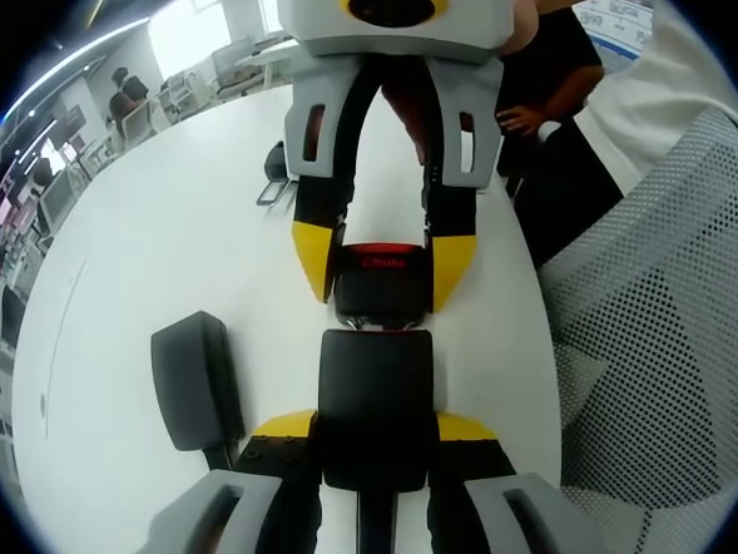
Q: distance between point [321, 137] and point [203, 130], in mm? It's about 401mm.
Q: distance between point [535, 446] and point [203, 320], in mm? It's about 202mm.
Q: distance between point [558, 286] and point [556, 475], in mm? It's about 121mm.
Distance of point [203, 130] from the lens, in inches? Roughly 13.5in.
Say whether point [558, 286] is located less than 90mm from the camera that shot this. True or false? False.
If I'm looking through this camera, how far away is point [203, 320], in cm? 13.2cm.
